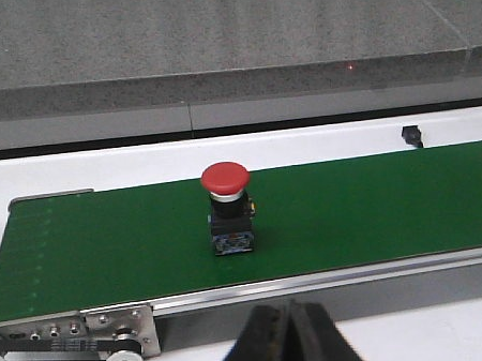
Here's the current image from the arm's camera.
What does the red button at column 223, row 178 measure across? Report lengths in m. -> 0.038
